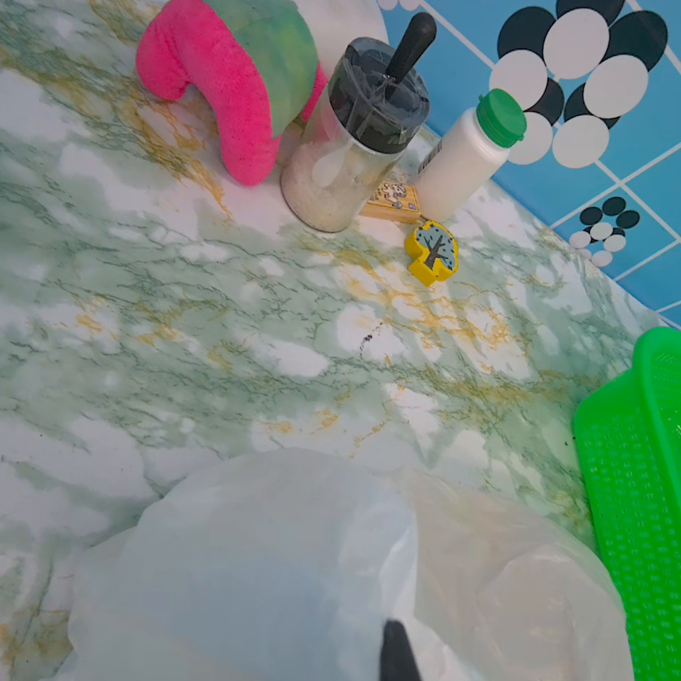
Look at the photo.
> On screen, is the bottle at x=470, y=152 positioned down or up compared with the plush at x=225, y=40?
down
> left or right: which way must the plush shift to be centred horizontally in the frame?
right
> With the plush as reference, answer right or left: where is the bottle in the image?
right
